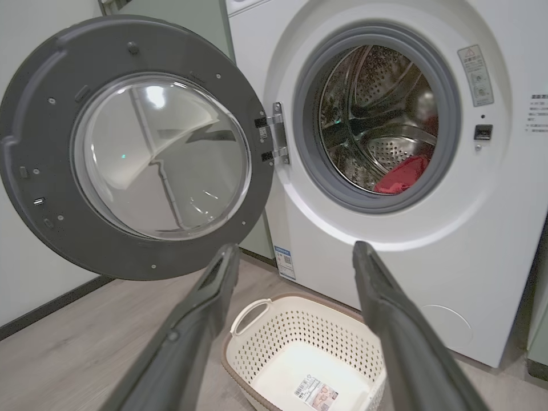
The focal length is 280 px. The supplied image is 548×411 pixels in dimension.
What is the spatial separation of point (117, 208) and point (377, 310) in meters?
0.476

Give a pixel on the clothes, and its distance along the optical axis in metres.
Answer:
(402,174), 0.683 metres

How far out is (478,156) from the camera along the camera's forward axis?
0.397 metres

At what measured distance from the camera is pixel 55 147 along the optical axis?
16.36 inches

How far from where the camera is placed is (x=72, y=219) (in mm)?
450

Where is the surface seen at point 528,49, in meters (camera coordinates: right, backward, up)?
(0.306, -0.298, 0.189)

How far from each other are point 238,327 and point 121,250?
10.50 inches

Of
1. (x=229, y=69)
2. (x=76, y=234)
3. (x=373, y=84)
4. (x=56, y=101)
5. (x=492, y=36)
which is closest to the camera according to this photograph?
(x=492, y=36)

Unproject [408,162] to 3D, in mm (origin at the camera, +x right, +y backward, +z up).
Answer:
(360, -712, 114)

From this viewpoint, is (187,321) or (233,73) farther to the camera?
(233,73)

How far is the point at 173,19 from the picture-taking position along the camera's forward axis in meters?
0.723

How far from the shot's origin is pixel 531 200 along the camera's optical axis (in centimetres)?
35.6

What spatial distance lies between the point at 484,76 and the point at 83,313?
123.7 cm

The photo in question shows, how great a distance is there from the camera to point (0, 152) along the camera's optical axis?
0.392 m

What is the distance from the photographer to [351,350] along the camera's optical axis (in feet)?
1.877

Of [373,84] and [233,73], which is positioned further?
[373,84]

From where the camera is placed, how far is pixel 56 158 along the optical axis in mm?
420

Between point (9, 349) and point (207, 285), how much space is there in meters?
1.182
